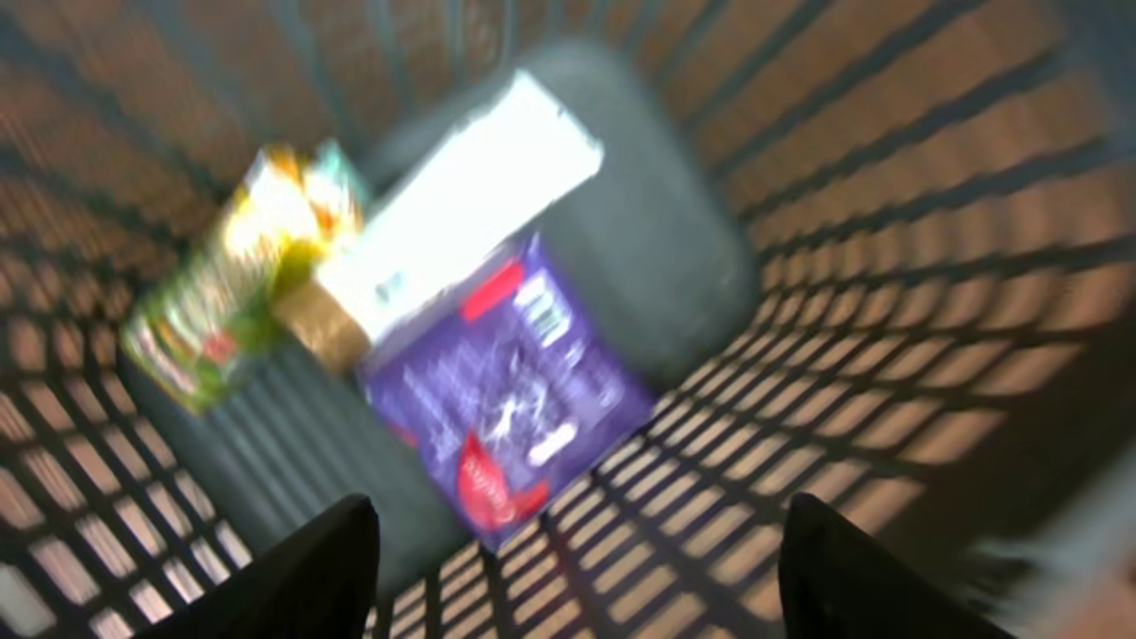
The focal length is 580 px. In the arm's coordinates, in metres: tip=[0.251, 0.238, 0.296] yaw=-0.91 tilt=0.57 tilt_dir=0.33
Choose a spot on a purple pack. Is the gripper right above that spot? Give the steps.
Purple pack: pixel (506, 393)
Where the gripper would land: (484, 415)
Gap right in the picture ≈ 0.013 m
Gap up in the picture ≈ 0.012 m
Picture right, in the arm's axes = (cos(yaw), sin(yaw)) = (cos(-0.91), sin(-0.91)) = (0.614, -0.790)
Picture up, in the arm's axes = (-sin(yaw), cos(yaw)) = (0.790, 0.614)
Move = gap right * picture right + gap up * picture up = 0.013 * (0.614, -0.790) + 0.012 * (0.790, 0.614) = (0.017, -0.003) m
Target = tip + move = (0.251, 0.238) + (0.017, -0.003) = (0.268, 0.235) m
Distance to move = sqrt(0.017^2 + (-0.003)^2) = 0.017 m
Lined up (within 0.02 m)? 0.017 < 0.02, so yes
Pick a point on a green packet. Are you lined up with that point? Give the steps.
Green packet: pixel (210, 362)
Where the gripper would land: (484, 415)
Gap right in the picture ≈ -0.140 m
Gap up in the picture ≈ 0.027 m
Picture right, in the arm's axes = (cos(yaw), sin(yaw)) = (cos(-0.91), sin(-0.91)) = (0.614, -0.790)
Picture up, in the arm's axes = (-sin(yaw), cos(yaw)) = (0.790, 0.614)
Move = gap right * picture right + gap up * picture up = -0.140 * (0.614, -0.790) + 0.027 * (0.790, 0.614) = (-0.065, 0.127) m
Target = tip + move = (0.251, 0.238) + (-0.065, 0.127) = (0.186, 0.365) m
Distance to move = sqrt((-0.065)^2 + 0.127^2) = 0.143 m
Lined up (within 0.02 m)? 0.143 >= 0.02, so no
